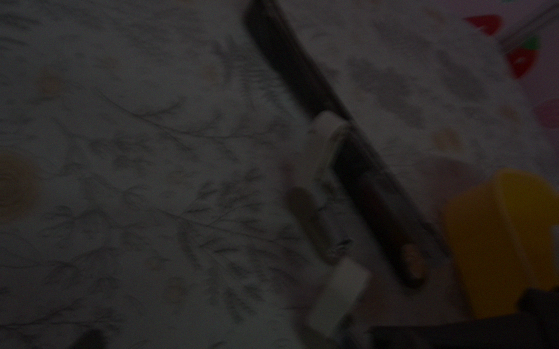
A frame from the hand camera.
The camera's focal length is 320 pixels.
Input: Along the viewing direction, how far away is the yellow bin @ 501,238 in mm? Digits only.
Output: 308
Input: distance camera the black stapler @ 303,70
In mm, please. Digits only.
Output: 292
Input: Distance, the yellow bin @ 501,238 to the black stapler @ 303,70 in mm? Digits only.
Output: 226
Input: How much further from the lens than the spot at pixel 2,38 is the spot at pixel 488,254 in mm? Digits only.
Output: 139
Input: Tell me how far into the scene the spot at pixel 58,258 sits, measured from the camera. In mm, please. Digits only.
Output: 160
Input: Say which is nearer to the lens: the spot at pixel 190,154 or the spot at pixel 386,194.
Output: spot at pixel 190,154
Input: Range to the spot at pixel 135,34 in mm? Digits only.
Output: 235
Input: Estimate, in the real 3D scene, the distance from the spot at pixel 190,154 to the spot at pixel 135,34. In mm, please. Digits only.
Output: 100
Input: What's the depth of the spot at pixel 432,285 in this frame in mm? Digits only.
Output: 322
